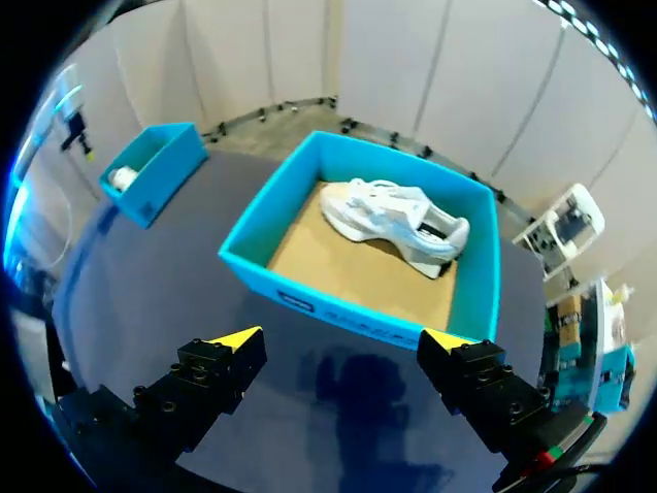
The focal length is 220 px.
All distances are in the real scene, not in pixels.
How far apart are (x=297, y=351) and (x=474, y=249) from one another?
36.2 cm

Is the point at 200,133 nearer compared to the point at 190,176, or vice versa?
the point at 190,176

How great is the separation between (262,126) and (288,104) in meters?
0.51

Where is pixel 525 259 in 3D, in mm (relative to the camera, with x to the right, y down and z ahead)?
(527, 30, 405)

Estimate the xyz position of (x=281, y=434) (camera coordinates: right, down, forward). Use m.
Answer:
(-0.084, 0.305, 0.249)

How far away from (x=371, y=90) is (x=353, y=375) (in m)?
2.09

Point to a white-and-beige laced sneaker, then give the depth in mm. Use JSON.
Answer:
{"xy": [396, 221], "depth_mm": 325}

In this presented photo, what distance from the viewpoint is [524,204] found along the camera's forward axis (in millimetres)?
1365

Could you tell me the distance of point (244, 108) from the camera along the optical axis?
2.06 metres

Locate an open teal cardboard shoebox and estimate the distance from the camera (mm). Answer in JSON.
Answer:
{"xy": [256, 252], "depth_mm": 342}

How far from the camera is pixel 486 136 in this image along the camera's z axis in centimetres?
123.3

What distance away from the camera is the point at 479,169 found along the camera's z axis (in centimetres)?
150.6

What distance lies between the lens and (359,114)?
1885 millimetres

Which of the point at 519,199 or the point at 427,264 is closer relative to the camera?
the point at 427,264

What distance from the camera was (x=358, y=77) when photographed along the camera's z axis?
1523mm

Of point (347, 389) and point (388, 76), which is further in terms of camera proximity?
point (388, 76)

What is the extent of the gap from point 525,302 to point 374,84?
195.3cm

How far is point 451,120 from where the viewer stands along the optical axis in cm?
135.3

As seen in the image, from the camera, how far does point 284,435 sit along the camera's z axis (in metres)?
0.25
